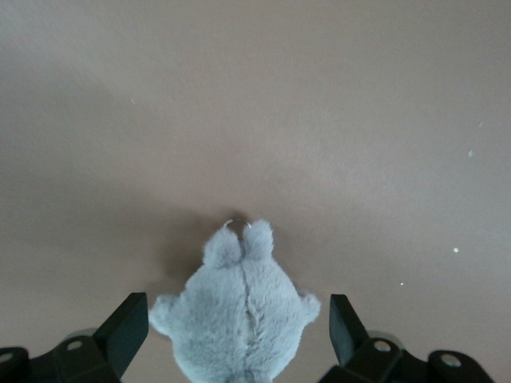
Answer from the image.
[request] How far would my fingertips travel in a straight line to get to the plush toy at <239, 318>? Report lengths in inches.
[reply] About 0.2 in from the plush toy at <239, 318>.
